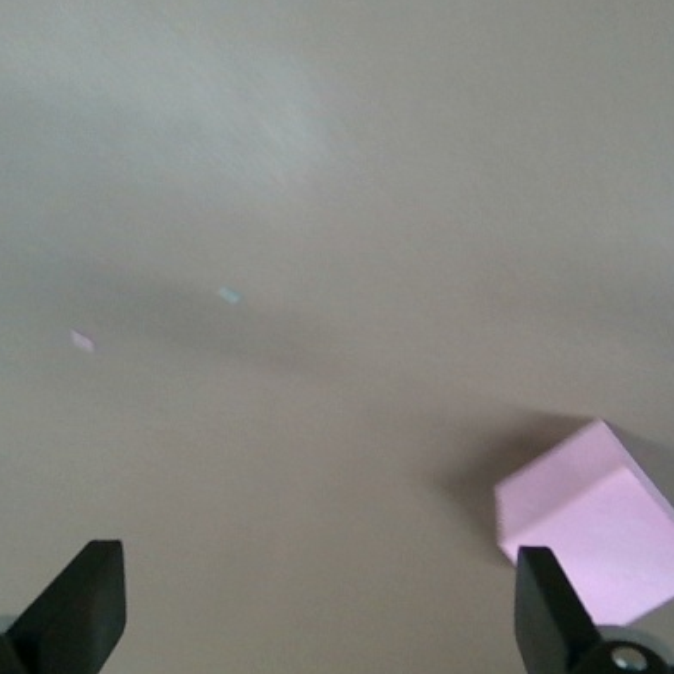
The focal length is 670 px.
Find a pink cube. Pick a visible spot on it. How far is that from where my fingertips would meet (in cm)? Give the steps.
Where the fingertips would meet: pixel (321, 579), depth ≈ 16.4 cm
Pink cube: pixel (597, 518), depth ≈ 27.9 cm
Forward = object depth - fingertip depth = 27.9 - 16.4 = 11.5 cm
Right of the fingertips ≈ 10.9 cm
Down from the fingertips ≈ 1.8 cm
Distance = √(forward² + right² + down²) = √(11.5² + 10.9² + 1.8²) = 15.9 cm
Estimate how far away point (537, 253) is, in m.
0.320
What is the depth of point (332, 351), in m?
0.345
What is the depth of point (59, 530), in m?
0.390
